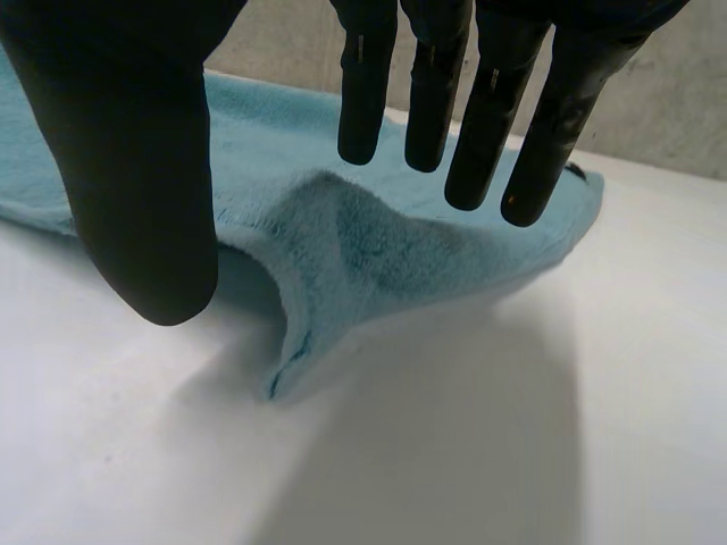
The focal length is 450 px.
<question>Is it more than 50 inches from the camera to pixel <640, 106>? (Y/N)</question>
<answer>N.</answer>
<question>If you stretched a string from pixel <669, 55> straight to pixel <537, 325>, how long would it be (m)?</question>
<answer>0.458 metres.</answer>
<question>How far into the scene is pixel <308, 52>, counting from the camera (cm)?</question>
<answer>68.5 centimetres.</answer>
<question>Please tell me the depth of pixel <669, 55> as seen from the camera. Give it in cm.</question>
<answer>52.1 centimetres.</answer>
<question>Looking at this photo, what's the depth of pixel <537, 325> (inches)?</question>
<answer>10.7 inches.</answer>
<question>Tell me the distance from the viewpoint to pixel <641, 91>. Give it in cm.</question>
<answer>54.6 centimetres.</answer>
